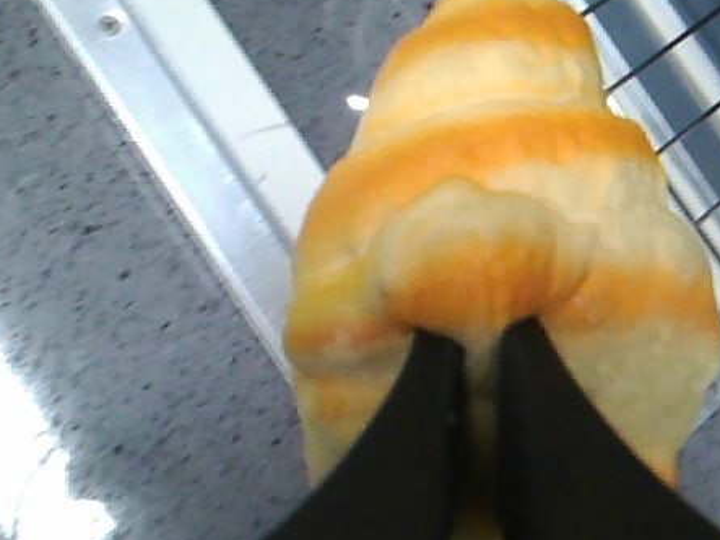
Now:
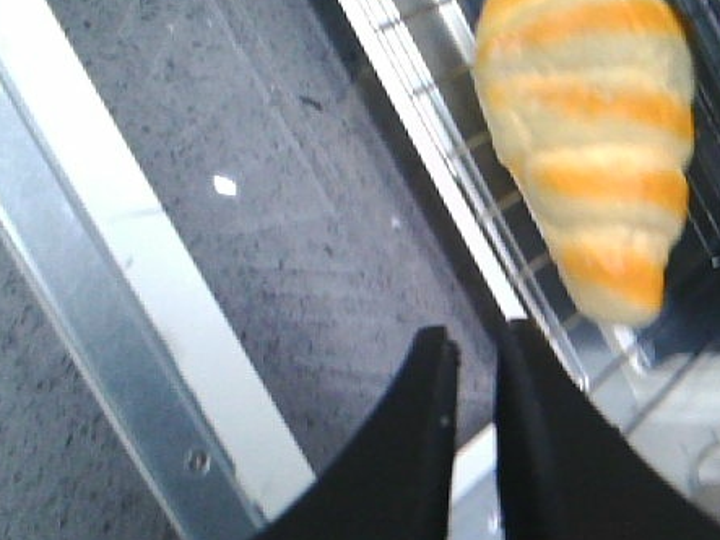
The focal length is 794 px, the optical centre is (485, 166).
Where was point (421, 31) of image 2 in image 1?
out of view
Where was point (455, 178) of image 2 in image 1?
hidden
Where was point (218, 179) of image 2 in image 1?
[351, 96]
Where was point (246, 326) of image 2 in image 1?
hidden
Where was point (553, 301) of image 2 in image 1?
[714, 189]
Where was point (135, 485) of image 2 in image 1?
hidden
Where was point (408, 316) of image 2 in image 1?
hidden
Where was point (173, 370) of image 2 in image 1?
hidden
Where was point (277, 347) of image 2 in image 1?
hidden
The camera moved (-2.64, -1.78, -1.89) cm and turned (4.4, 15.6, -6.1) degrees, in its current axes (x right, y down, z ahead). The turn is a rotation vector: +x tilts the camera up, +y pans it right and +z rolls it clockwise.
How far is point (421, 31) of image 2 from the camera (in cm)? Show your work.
Same point in image 1: out of view, so can't triangulate
Depth by eye ≈ 29.7 cm
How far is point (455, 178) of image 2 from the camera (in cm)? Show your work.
Same point in image 1: hidden, so can't triangulate
Depth by eye ≈ 29.6 cm
